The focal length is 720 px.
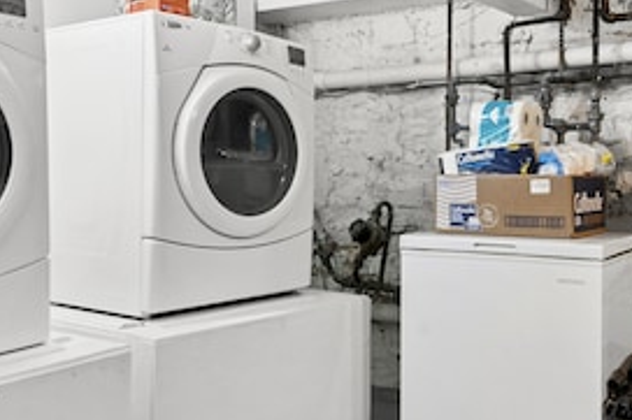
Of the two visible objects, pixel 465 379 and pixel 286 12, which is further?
pixel 286 12

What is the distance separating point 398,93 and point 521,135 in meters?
1.39

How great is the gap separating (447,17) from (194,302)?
2.13 m

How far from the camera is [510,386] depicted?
257cm

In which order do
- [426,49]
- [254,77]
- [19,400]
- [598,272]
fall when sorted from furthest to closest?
[426,49]
[254,77]
[598,272]
[19,400]

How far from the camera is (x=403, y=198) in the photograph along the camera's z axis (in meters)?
4.06

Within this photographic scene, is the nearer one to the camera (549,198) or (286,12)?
(549,198)

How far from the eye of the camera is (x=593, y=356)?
7.75 ft

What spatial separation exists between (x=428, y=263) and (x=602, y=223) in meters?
0.74

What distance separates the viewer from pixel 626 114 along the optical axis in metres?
3.17

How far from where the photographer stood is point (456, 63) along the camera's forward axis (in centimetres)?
372

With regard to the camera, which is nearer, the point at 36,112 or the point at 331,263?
the point at 36,112

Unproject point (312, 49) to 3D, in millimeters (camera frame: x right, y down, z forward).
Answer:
(-1, -995, 4483)

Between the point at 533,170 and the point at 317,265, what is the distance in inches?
78.0

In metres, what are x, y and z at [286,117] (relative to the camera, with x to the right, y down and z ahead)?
(-0.10, -0.37, 2.90)

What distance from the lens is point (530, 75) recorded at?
3.47 meters

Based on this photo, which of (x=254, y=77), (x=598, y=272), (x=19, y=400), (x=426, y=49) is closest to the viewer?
(x=19, y=400)

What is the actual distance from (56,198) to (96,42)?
59cm

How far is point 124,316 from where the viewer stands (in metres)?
2.63

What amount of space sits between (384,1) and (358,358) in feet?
6.51

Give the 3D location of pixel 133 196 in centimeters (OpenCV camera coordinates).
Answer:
(-58, -5, 257)

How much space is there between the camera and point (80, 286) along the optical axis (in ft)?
9.07

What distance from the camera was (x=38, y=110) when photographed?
2143mm
